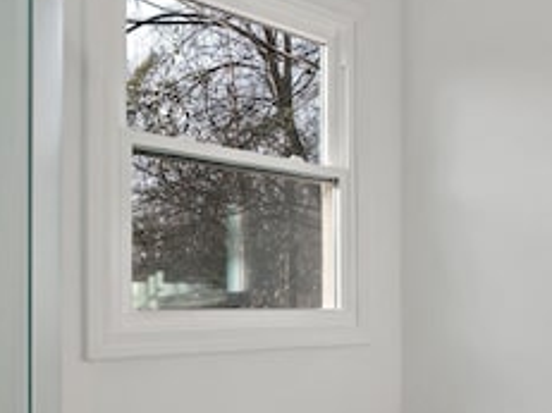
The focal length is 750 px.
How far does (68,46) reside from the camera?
1.71 meters

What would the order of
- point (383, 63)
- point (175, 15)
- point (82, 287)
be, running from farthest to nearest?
point (383, 63) > point (175, 15) > point (82, 287)

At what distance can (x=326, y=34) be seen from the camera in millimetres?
2250

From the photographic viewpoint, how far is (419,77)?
234 cm

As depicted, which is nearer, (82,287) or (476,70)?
(82,287)

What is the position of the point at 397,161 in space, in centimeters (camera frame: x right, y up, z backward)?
(38, 13, -235)

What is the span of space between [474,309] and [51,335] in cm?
150

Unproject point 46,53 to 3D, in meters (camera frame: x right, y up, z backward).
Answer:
(-0.24, 0.15, -0.84)

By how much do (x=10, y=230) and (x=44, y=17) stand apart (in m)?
0.23

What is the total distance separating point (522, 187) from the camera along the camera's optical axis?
202 cm

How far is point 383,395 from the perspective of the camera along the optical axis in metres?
2.22

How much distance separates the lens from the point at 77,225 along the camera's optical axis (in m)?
1.68

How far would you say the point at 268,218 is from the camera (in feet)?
6.82

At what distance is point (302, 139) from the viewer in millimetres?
2193

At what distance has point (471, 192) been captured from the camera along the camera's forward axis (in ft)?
7.02

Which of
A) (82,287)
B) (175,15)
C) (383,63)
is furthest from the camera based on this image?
(383,63)

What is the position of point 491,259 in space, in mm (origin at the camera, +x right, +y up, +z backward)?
(601, -149, -2060)

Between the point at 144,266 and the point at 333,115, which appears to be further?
the point at 333,115

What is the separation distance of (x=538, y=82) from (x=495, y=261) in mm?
485

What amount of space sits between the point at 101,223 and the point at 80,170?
4.7 inches

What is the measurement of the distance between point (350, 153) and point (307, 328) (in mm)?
529

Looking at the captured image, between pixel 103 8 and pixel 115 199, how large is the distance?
42 cm
